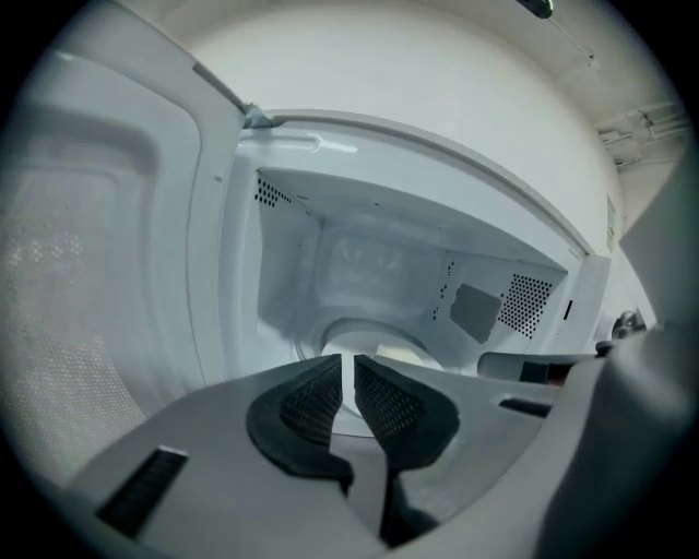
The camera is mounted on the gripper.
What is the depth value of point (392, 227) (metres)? 0.296
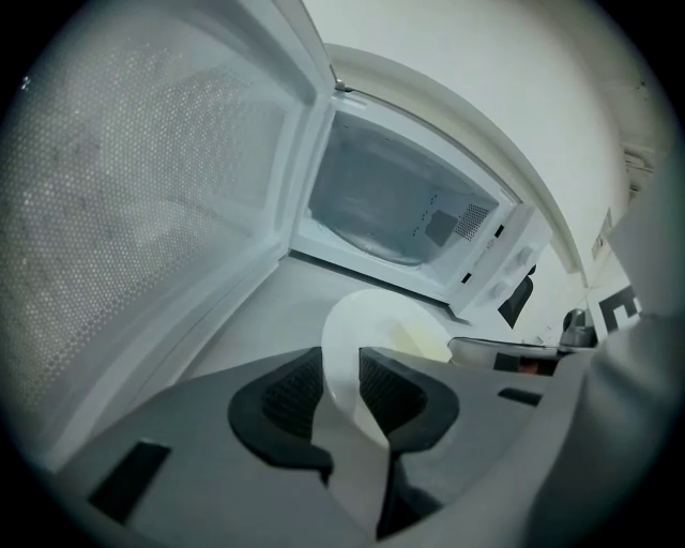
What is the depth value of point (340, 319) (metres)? 0.128
